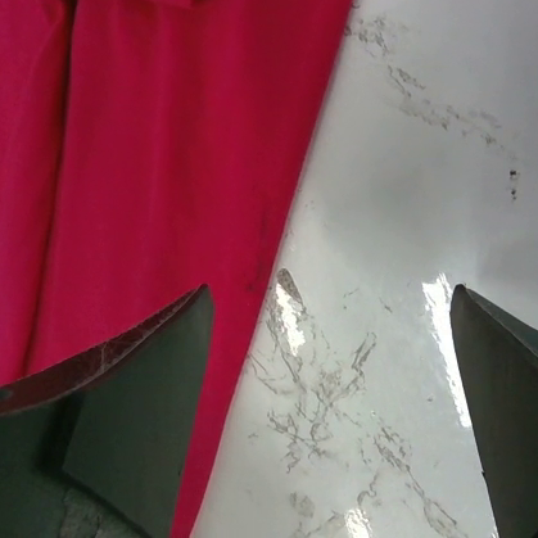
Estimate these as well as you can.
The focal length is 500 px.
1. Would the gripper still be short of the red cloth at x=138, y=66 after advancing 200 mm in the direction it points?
No.
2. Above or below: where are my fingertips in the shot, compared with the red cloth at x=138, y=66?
Below.
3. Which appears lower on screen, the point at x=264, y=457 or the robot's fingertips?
The point at x=264, y=457.
